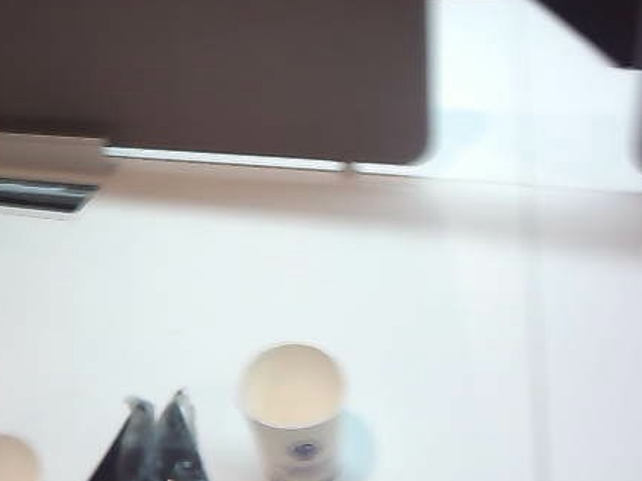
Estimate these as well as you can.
the white cup at (292, 414) lateral position vs fingertips: 5.4 centimetres right.
the white cup at (292, 414) depth value: 49.7 centimetres.
wrist image vertical delta from the gripper's centerline to the white cup at (292, 414): 34.6 centimetres down.
